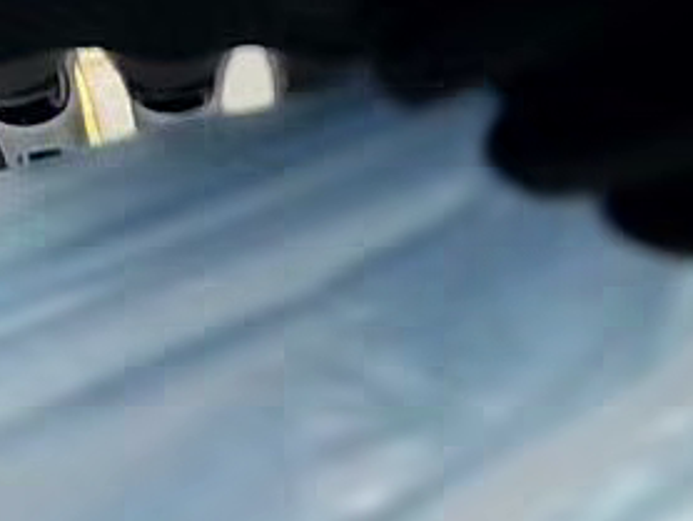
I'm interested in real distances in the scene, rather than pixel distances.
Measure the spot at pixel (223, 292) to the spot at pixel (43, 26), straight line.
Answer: 4.3 inches
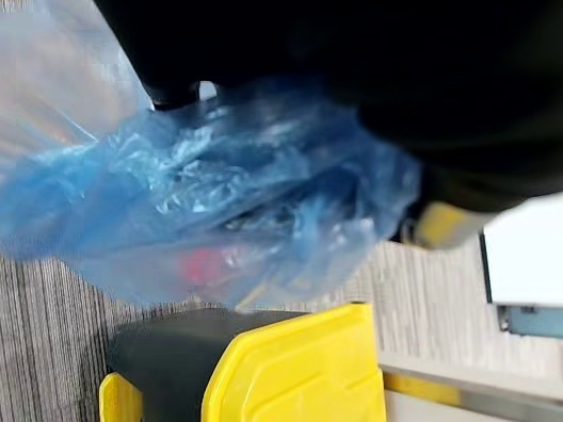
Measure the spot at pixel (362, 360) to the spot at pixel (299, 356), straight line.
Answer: 5.4 inches
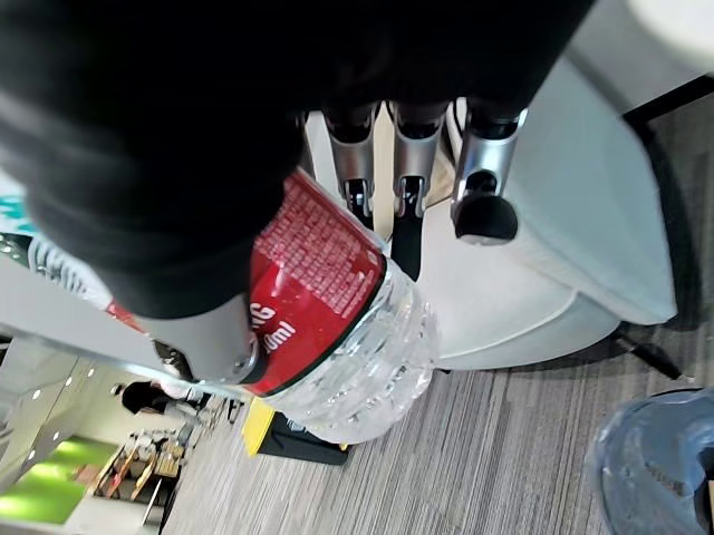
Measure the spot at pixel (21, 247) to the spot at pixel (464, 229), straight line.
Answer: 5.0 inches
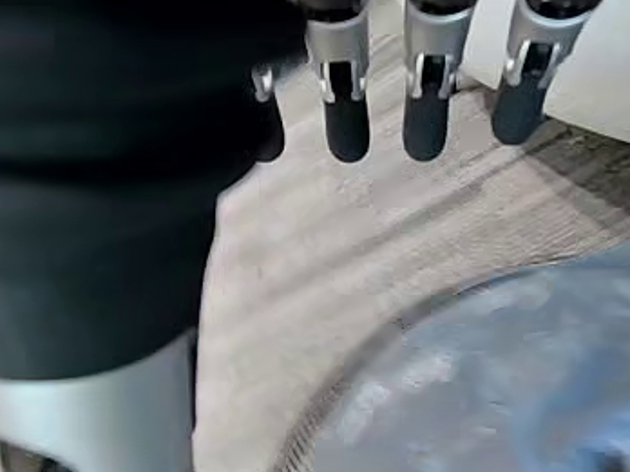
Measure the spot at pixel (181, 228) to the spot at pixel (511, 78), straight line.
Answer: 4.5 inches
